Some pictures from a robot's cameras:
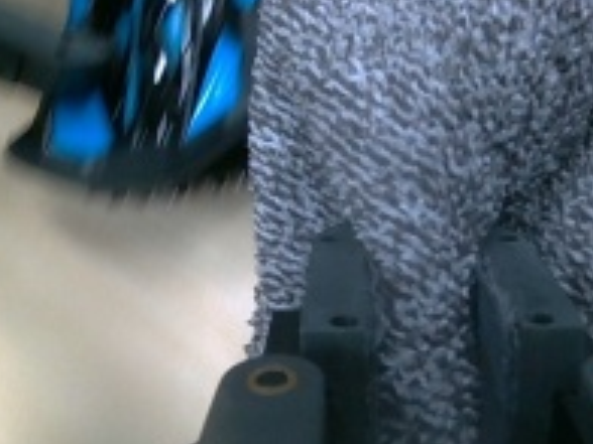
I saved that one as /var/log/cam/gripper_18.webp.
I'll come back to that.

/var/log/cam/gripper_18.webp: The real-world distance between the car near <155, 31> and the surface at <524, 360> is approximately 142 millimeters.
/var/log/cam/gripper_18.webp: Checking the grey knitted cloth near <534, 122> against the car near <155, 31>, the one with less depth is the grey knitted cloth.
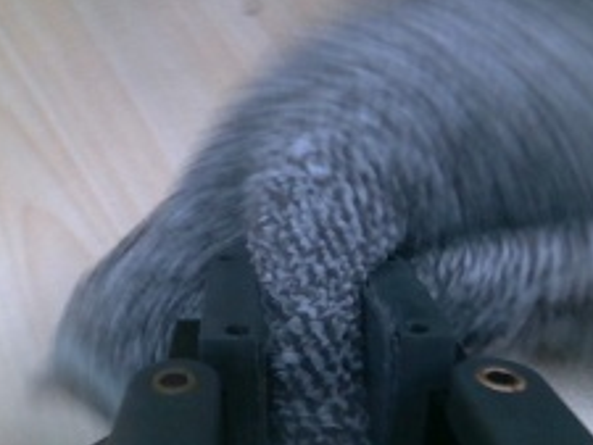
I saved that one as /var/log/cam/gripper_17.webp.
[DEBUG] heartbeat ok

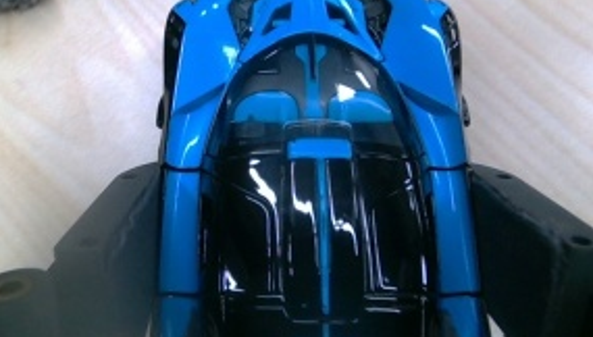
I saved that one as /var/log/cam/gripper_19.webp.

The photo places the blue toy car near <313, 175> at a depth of 78 millimeters.
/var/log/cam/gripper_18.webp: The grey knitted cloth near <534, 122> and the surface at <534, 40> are 11 millimeters apart.
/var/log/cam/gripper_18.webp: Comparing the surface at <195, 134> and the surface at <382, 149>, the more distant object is the surface at <195, 134>.
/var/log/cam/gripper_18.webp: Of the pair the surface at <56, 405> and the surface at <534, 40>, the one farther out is the surface at <56, 405>.
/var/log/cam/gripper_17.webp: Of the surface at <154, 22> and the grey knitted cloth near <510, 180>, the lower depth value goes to the grey knitted cloth near <510, 180>.
